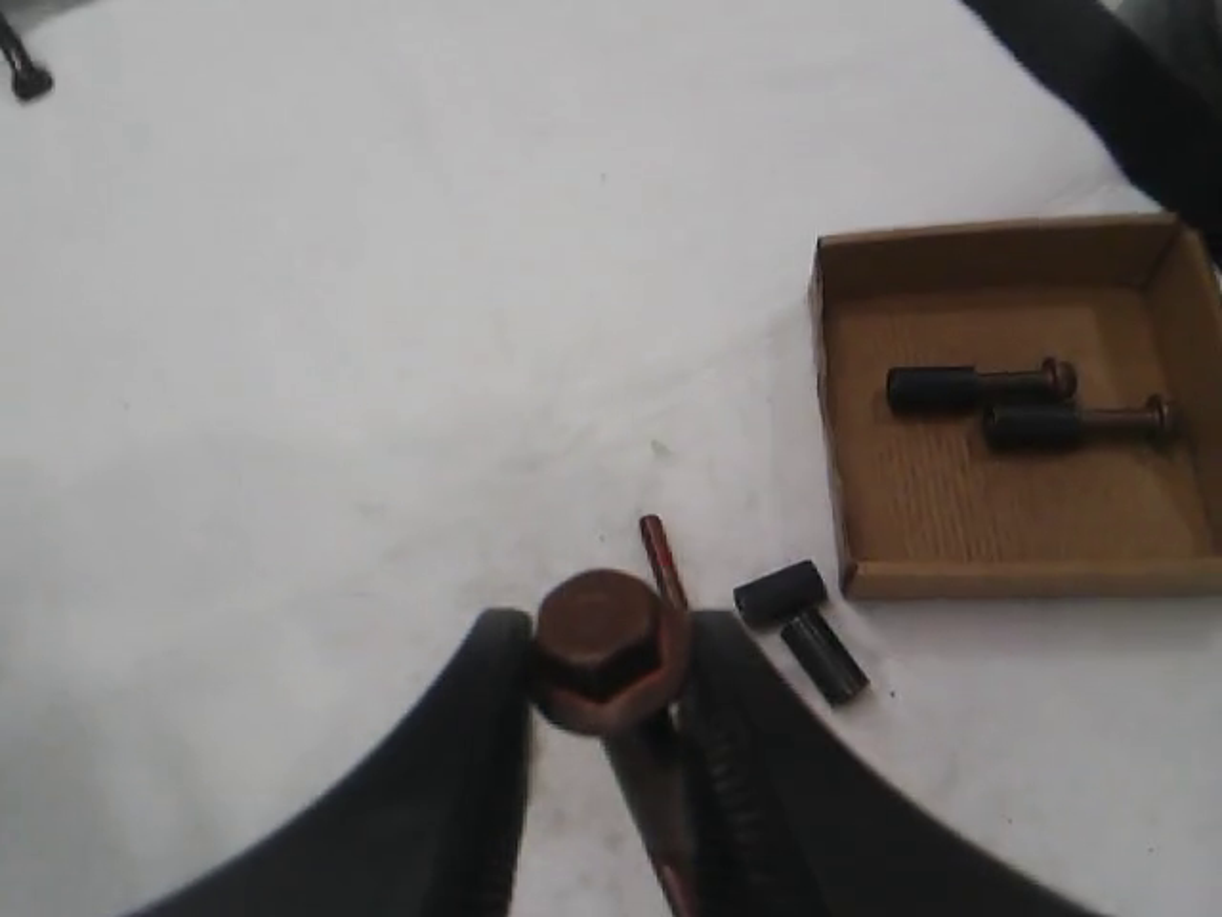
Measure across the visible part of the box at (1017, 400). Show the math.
Real size ≈ 15.6 cm
Endpoints: (1015, 222), (1021, 594)
Apparent size = √((1021 − 1015)² + (594 − 222)²) = 372 px
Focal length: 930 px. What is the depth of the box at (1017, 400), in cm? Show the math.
Distance = focal length × real size / apparent size = 930 × 15.6 / 372 = 39.0 cm
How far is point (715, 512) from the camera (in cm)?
40.0
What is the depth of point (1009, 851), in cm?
33.6
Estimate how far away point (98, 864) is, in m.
0.363
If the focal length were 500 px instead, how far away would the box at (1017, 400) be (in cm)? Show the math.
Distance = focal length × real size / apparent size = 500 × 15.6 / 372 = 21.0 cm
